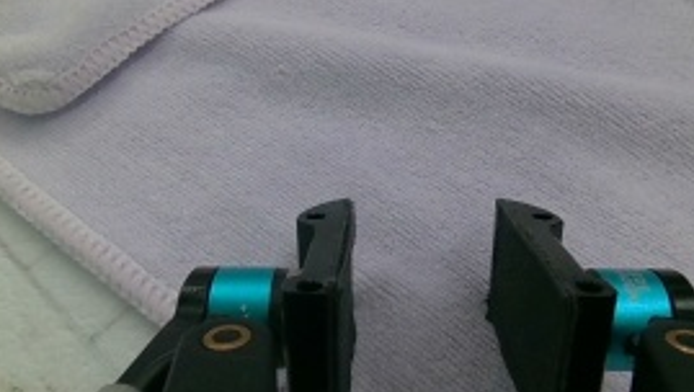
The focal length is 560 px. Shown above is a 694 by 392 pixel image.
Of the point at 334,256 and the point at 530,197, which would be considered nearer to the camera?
the point at 334,256

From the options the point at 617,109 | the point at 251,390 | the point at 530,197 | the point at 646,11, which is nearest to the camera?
the point at 251,390

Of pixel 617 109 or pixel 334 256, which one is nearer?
pixel 334 256

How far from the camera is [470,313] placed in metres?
0.11

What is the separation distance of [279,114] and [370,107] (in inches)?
0.87

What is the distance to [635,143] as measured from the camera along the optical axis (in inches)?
5.07

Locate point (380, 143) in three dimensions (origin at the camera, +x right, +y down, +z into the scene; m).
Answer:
(0.008, -0.012, 0.133)

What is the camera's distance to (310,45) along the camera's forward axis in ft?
0.49

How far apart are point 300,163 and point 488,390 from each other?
2.53 inches

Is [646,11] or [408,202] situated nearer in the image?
[408,202]

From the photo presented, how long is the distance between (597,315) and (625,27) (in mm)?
113

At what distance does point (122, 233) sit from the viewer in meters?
0.12

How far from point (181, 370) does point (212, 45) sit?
10.9 centimetres

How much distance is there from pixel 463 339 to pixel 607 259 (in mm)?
30

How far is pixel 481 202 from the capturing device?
0.396ft

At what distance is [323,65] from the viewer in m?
0.15

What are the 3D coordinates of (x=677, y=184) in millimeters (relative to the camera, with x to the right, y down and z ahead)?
(75, -3, 123)

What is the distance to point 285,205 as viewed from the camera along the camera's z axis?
0.12 meters

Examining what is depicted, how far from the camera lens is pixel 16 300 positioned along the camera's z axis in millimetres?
115

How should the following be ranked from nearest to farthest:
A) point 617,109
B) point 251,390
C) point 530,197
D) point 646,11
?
point 251,390
point 530,197
point 617,109
point 646,11

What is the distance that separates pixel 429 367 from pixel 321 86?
7.5cm

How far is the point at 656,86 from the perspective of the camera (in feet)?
0.45

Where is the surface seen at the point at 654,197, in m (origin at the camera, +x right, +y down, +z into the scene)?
(0.068, 0.000, 0.121)
